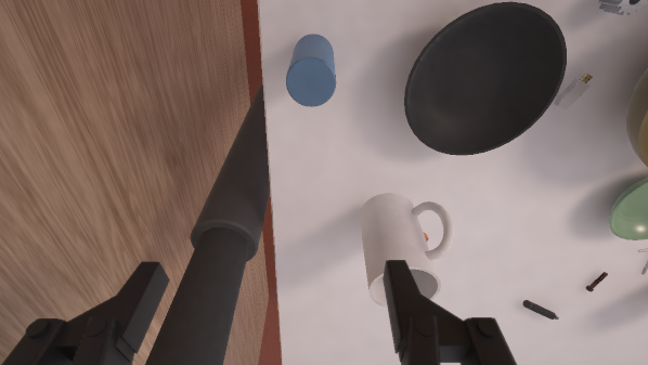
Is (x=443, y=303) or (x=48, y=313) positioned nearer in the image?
(x=48, y=313)

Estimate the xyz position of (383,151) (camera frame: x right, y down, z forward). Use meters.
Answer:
(0.066, -0.035, 0.353)

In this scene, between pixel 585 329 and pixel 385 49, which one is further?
pixel 585 329

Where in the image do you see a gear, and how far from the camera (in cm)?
(623, 1), 24.8 cm

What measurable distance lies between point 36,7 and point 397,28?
1.081 ft

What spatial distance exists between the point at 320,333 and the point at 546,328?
417 millimetres

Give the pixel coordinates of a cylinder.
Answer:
[311, 72]

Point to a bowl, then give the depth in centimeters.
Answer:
(486, 78), 30.1 centimeters

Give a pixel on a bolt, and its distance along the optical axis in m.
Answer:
(596, 282), 0.485 m

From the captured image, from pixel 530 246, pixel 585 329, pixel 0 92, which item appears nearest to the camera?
pixel 0 92

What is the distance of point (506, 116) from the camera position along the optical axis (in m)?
0.310

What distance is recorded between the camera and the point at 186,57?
61.7 centimetres

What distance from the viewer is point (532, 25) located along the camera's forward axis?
0.843 feet

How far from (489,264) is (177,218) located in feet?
1.798

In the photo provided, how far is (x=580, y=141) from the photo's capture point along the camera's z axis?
34.6cm

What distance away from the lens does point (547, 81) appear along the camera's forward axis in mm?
281

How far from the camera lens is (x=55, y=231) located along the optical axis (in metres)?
0.314

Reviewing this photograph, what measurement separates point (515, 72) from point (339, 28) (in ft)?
0.551

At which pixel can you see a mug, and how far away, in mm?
(401,240), 324 mm

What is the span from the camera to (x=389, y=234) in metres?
0.334

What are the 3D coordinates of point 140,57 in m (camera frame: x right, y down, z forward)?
(-0.269, -0.182, 0.455)

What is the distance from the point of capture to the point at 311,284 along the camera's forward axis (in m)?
0.499

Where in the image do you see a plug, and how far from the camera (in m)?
(573, 91), 0.305 m
